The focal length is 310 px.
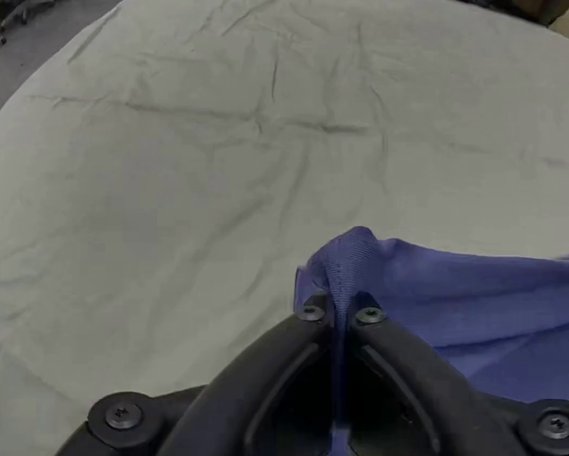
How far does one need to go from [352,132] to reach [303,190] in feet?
0.34

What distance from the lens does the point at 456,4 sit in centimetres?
63.9

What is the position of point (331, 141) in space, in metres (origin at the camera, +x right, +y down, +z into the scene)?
(0.051, -0.096, 0.330)

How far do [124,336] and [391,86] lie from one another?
43.9cm

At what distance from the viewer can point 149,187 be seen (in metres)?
0.30

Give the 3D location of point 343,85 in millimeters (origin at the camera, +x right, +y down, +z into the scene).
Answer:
(78, -196, 385)

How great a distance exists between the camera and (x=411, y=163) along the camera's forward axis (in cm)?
31.2

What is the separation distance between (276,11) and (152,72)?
303mm

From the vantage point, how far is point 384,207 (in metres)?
0.29

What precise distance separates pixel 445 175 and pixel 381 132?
9.3 cm

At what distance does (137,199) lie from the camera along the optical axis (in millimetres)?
293

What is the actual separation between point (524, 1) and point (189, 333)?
170.8cm

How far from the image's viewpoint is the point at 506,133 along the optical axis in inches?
13.30

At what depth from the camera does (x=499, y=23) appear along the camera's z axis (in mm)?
585

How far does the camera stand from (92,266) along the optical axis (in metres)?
0.26

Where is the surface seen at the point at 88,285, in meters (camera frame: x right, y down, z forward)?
(-0.178, 0.060, 0.248)

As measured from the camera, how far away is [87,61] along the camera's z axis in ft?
1.41

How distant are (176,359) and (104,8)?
2731mm

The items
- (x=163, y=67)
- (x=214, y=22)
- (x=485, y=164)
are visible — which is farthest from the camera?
(x=214, y=22)

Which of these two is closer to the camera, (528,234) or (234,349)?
(234,349)

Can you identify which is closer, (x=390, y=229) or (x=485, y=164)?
(x=390, y=229)

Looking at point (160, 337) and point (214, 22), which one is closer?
point (160, 337)

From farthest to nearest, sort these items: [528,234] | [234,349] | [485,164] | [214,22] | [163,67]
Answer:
[214,22] → [163,67] → [485,164] → [528,234] → [234,349]
